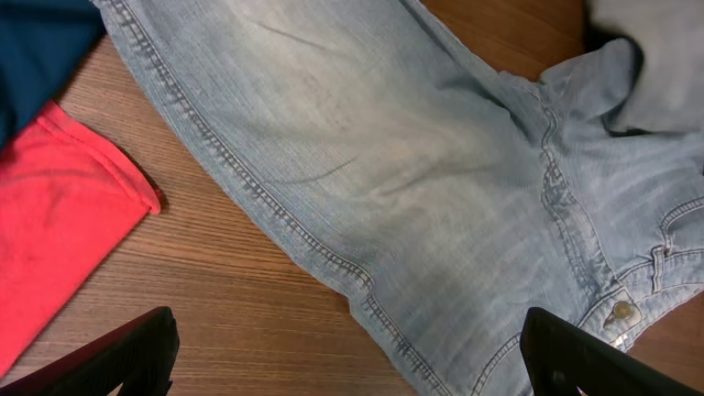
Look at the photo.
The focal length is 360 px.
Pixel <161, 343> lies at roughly 8.8 cm from the camera.
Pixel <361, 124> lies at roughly 28.1 cm from the camera.
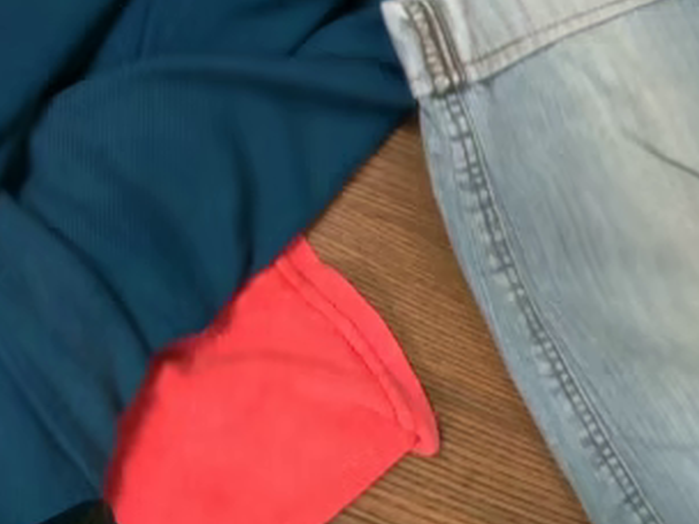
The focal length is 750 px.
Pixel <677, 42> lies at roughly 29.6 cm from the camera.
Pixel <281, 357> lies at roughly 25.9 cm from the camera.
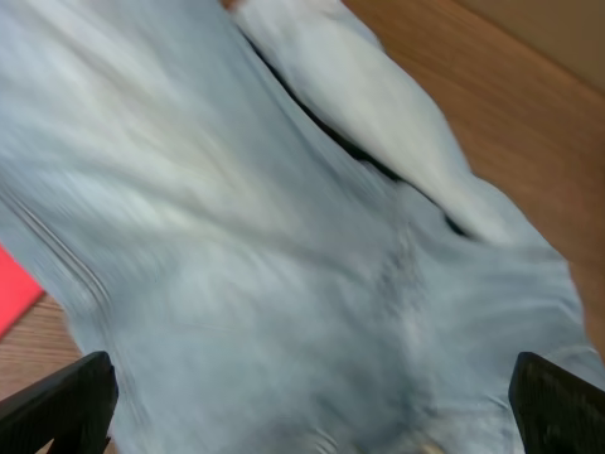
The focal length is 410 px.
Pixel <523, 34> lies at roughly 45.2 cm from the camera.
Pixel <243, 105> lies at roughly 29.7 cm from the camera.
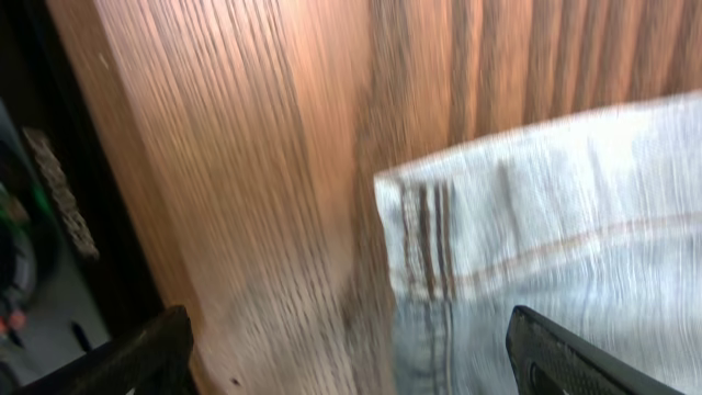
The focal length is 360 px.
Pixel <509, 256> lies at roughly 10.8 cm from the camera.
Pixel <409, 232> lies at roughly 11.3 cm from the camera.
